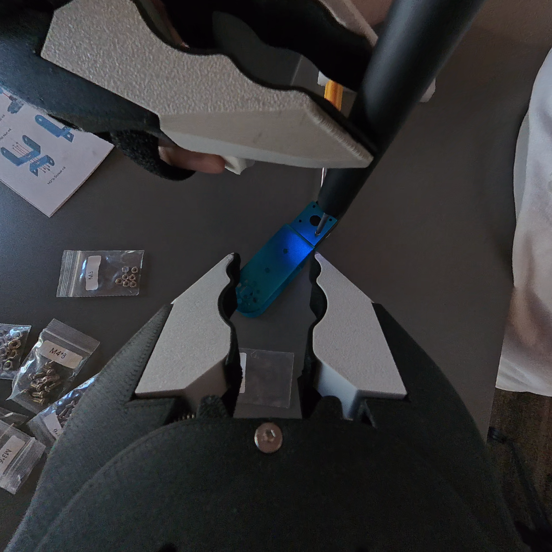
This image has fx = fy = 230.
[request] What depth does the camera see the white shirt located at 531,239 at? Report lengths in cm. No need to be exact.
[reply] 20cm
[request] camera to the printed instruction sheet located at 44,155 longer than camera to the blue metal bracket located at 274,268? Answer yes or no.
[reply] yes
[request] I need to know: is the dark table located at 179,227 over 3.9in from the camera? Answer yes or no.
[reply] yes
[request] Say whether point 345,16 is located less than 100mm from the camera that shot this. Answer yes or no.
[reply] yes
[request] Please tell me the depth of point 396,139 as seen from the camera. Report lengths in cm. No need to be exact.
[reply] 23cm
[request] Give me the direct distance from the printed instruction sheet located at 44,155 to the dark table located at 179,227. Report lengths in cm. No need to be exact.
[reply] 15cm
